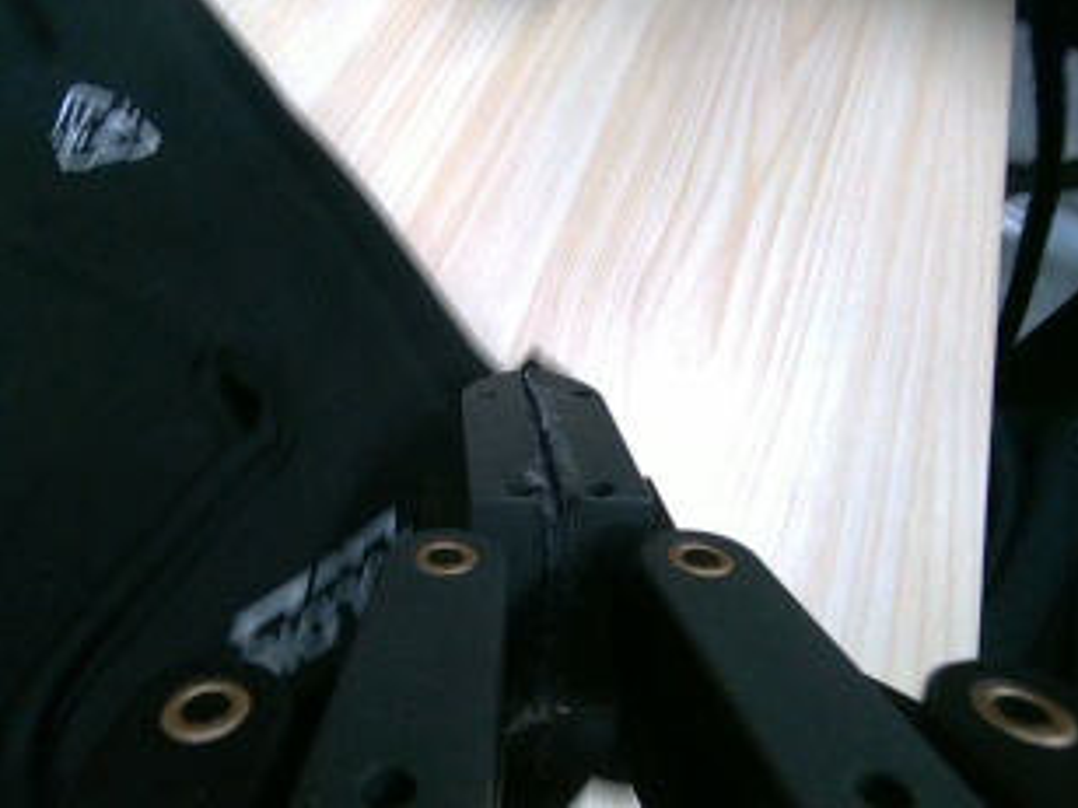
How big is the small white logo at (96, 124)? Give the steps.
Actual size ≈ 1.7 cm
Opposite edges: (49, 134), (142, 115)
Size in the image = √((142 − 49)² + (134 − 115)²) = 95 px
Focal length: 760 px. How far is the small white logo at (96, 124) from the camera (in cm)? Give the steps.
Distance from the camera = focal length × actual size ÷ size in the image = 760 × 1.7 ÷ 95 = 13.6 cm
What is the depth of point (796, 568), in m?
0.15
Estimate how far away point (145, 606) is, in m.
0.09
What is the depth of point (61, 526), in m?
0.10
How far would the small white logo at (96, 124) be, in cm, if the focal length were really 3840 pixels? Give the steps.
Distance from the camera = focal length × actual size ÷ size in the image = 3840 × 1.7 ÷ 95 = 68.7 cm
